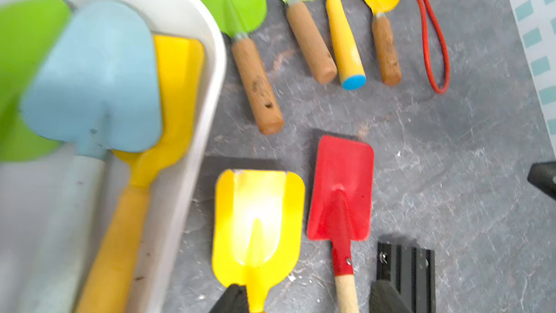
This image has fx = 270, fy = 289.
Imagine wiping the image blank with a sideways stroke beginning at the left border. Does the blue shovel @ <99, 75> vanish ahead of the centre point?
yes
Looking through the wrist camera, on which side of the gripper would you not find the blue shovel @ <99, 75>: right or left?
right
